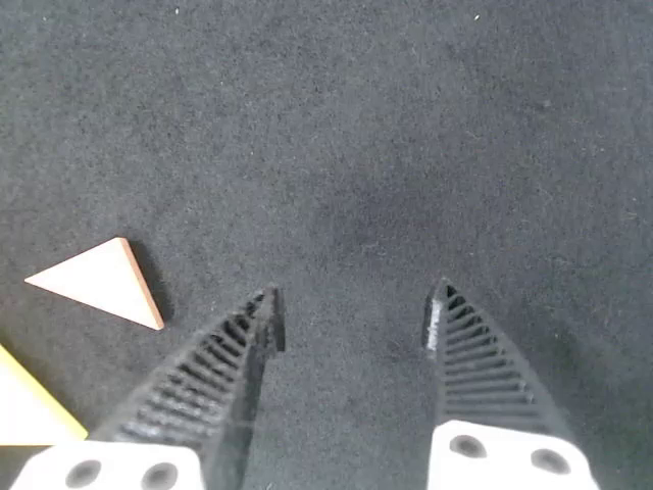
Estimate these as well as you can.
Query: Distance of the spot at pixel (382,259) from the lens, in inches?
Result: 6.6 inches.
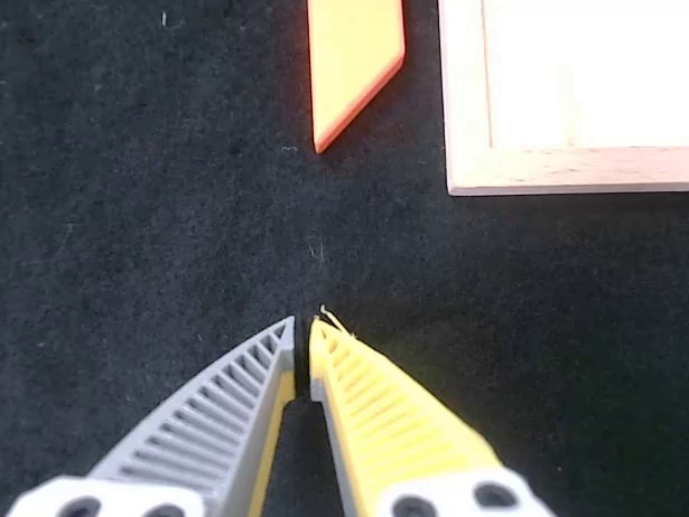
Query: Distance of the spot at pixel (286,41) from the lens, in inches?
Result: 5.6 inches.
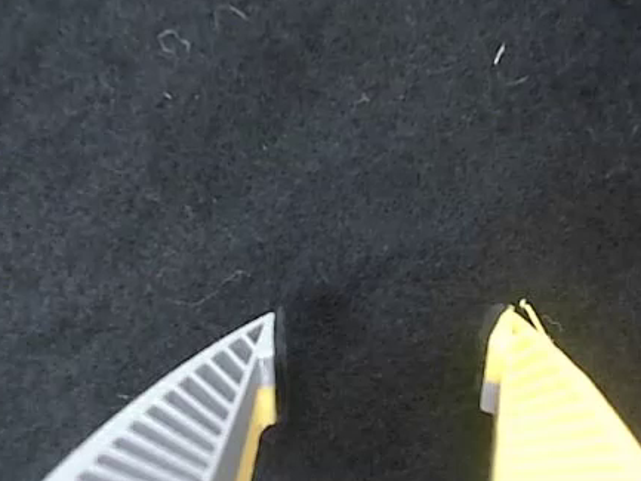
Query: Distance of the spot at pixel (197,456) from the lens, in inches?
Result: 3.5 inches.
